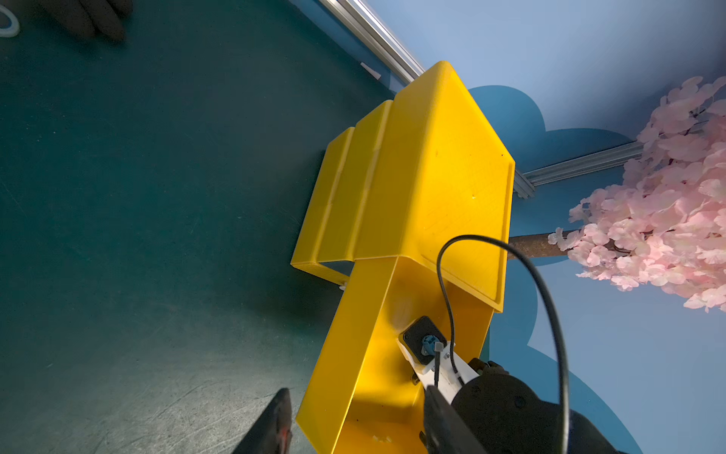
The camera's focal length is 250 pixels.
Input: If I'm looking through this camera, how far away is the spot at <106, 342>? Roughly is fine.
Output: Approximately 0.25 m
Input: what depth is the spot at <232, 132> at
Roughly is fine.
Output: Approximately 0.33 m
Input: Camera distance of the spot at <413, 183>? Roughly is fine.
Output: Approximately 0.22 m
Input: If you measured from the camera, would the spot at <94, 296> or the spot at <366, 27> be closer?
Output: The spot at <94, 296>
Input: camera to the spot at <470, 420> distance pls
Roughly is fine.
Output: Approximately 0.17 m
